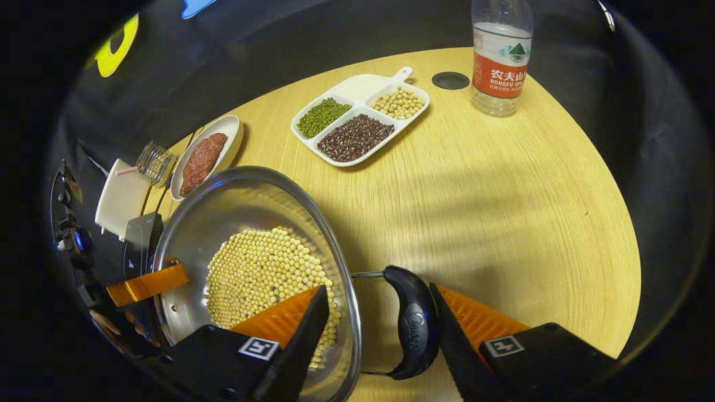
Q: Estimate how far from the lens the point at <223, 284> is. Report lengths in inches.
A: It's about 8.6 inches away.
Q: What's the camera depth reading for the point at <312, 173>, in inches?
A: I'd estimate 10.1 inches.
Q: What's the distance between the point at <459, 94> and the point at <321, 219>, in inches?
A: Approximately 10.3 inches.
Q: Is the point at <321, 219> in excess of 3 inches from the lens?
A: yes
